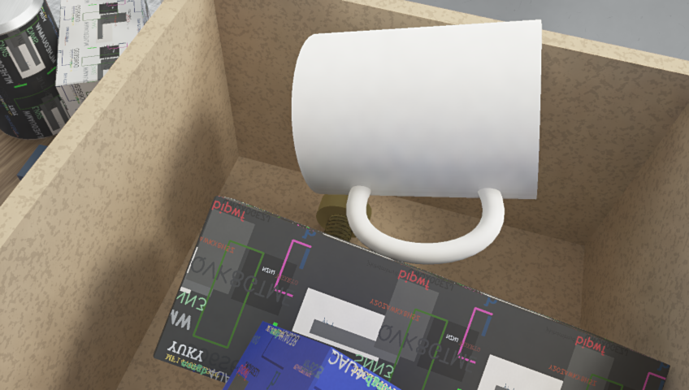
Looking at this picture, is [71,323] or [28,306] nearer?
[28,306]

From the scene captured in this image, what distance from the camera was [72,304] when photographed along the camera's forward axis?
28.6 centimetres

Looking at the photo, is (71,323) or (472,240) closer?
(472,240)

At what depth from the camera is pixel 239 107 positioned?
425 millimetres

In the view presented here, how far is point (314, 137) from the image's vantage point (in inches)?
10.95

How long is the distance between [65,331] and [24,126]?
240 millimetres

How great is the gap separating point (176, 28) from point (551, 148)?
236mm

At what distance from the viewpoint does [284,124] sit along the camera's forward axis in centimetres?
42.5

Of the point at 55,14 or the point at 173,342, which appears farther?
the point at 55,14

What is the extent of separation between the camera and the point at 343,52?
27.9 centimetres

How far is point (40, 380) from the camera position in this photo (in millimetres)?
275

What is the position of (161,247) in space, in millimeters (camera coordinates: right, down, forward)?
(-117, 33, 370)

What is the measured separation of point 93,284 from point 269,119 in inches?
6.97

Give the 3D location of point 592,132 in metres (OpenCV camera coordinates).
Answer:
(0.149, -0.038, 0.349)

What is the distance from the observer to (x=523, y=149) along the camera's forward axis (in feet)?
0.827

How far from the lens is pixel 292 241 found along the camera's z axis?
24.4 centimetres

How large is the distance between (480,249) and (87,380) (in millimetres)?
224

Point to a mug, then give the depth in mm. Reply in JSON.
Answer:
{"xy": [421, 123], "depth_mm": 261}
